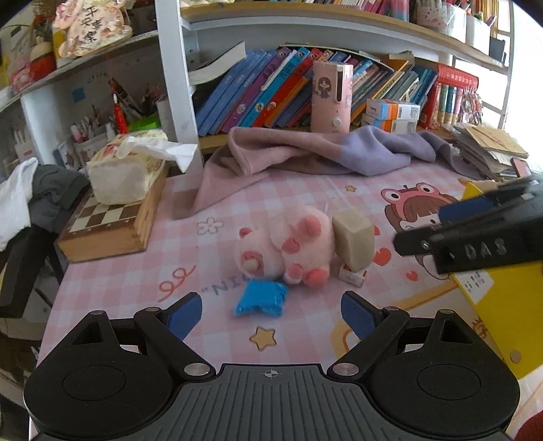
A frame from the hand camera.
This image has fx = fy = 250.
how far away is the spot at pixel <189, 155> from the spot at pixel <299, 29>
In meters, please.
Approx. 0.504 meters.
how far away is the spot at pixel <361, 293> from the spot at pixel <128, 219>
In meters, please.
Approx. 0.307 meters.
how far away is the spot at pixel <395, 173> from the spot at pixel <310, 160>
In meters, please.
Approx. 0.185 meters.
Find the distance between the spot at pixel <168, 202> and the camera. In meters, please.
Approx. 0.410 meters.
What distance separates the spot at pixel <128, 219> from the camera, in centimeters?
Approx. 30.2 centimeters.
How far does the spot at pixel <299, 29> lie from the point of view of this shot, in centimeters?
Approx. 51.8 centimeters.
